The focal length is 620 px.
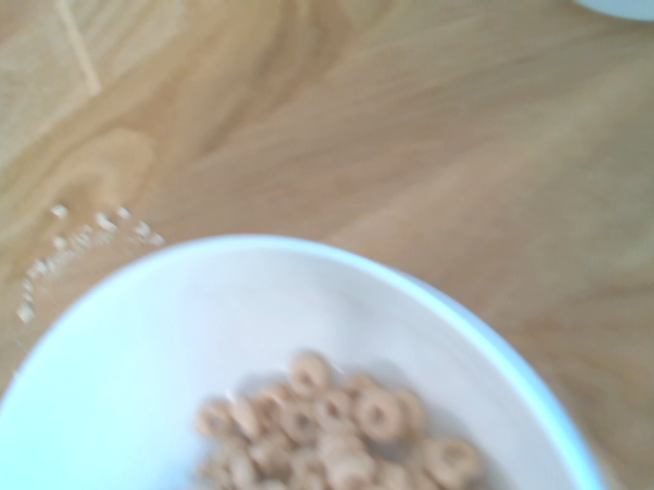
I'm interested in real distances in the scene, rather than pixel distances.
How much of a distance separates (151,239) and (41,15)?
4.55 inches

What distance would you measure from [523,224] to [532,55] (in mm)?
54

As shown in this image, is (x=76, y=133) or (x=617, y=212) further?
(x=76, y=133)

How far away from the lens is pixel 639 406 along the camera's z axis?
0.567 feet

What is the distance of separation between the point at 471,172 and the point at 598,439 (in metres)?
0.086

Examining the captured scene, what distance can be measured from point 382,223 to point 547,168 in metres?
0.054

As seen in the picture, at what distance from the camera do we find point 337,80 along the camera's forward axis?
21.9 cm

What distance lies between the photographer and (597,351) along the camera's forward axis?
178 mm

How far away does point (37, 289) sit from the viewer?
251 millimetres

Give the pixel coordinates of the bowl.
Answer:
[133, 377]

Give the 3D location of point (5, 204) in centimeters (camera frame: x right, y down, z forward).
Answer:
(-13.5, -1.5, 26.2)

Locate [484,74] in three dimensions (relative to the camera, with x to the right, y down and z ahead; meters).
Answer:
(0.050, -0.054, 0.201)

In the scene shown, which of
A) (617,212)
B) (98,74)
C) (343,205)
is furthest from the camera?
(98,74)

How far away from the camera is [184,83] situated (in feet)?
0.788

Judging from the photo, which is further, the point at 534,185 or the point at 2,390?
the point at 2,390

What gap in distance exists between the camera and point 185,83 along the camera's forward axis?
240 mm

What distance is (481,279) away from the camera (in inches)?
7.56

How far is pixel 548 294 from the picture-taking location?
0.602 ft
